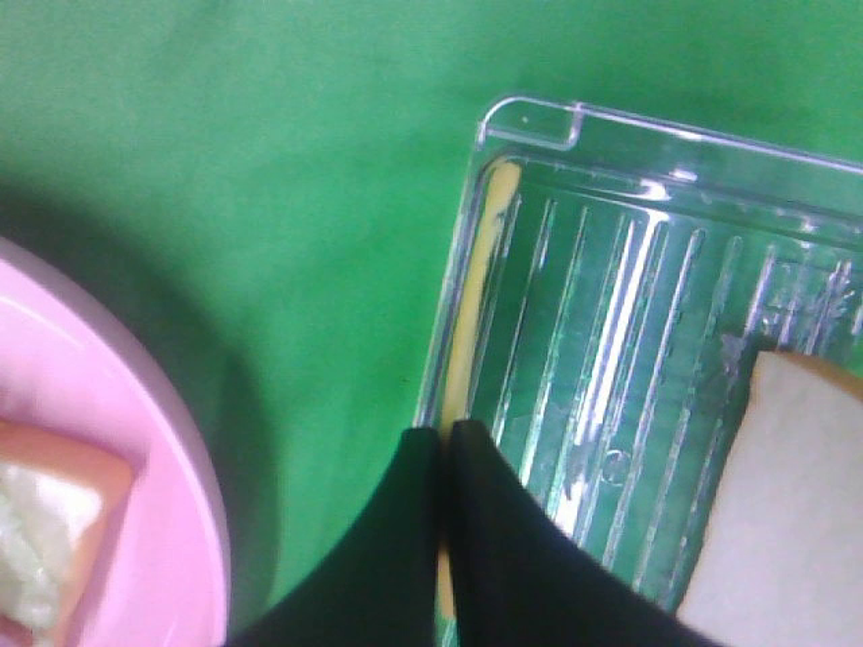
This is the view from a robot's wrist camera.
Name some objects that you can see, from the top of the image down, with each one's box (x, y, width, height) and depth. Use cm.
1. clear plastic container: [415, 97, 448, 514]; 19.9 cm
2. pink plate: [0, 239, 229, 408]; 20.5 cm
3. bread slice: [677, 353, 186, 294]; 17.8 cm
4. bread slice: [0, 422, 132, 225]; 18.2 cm

